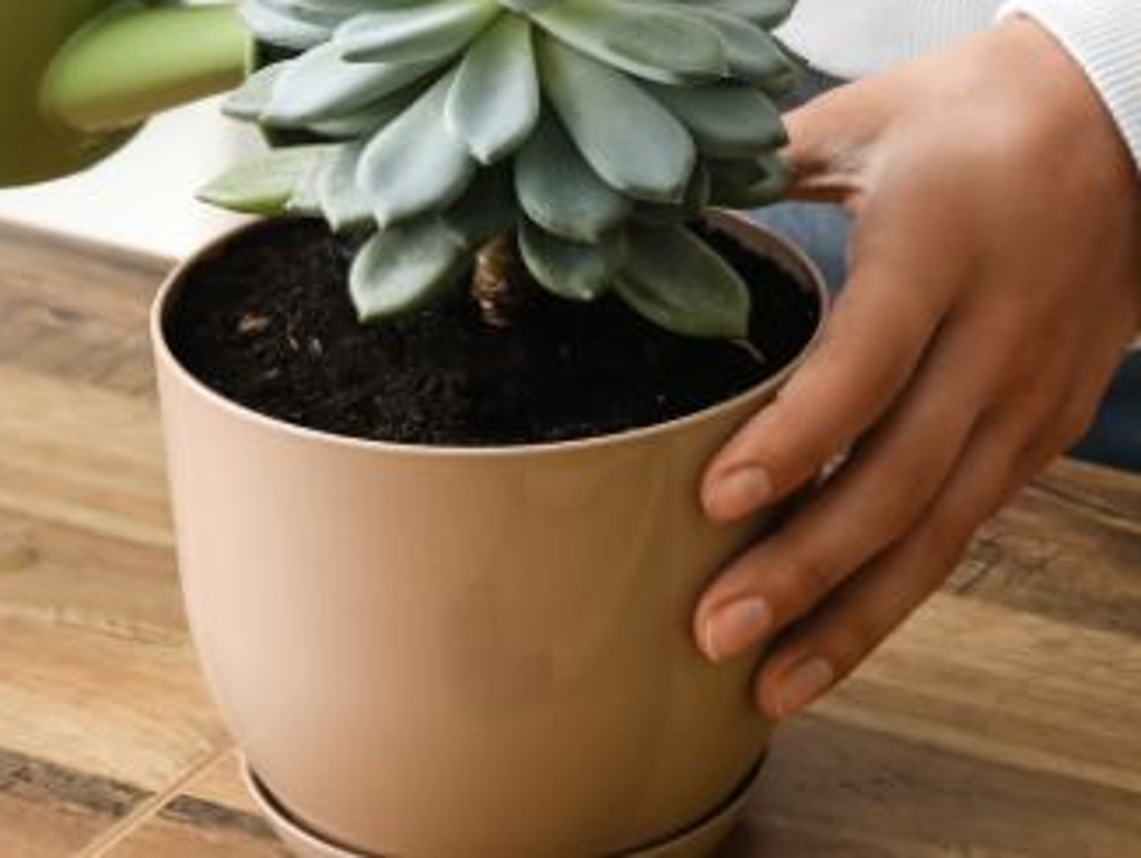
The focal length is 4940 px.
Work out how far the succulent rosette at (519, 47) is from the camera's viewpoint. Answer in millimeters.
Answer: 946 millimeters.
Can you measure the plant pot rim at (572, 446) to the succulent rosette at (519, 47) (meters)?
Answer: About 0.084 meters.
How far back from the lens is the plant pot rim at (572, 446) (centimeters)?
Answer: Maybe 97.3 centimeters.
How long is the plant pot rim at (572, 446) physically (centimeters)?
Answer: Maybe 13.4 centimeters.
